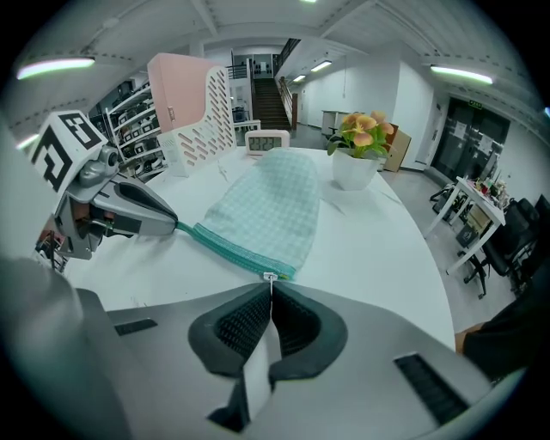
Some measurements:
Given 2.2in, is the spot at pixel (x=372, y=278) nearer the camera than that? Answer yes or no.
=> no
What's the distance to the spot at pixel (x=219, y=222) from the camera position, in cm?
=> ~15cm
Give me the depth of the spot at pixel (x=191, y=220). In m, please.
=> ~0.18m
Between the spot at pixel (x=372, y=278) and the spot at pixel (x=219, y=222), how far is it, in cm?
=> ~18cm
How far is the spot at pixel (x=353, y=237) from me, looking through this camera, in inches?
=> ~6in
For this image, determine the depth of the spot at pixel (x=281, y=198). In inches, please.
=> ~7in
